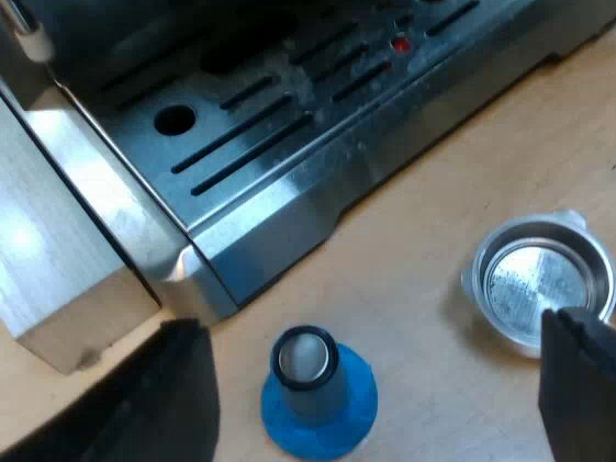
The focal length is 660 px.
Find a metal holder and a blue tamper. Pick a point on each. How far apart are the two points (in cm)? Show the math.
Metal holder: pixel (540, 284), depth ≈ 30.0 cm
Blue tamper: pixel (318, 396), depth ≈ 24.0 cm
Offset in the image plane ≈ 10.2 cm
Depth offset = 30.0 - 24.0 = 6.0 cm
Distance = √(offset in the image plane² + depth offset²) = √(10.2² + 6.0²) = 11.8 cm
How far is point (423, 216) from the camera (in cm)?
34.4
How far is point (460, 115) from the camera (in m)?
0.343
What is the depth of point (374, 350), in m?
0.309
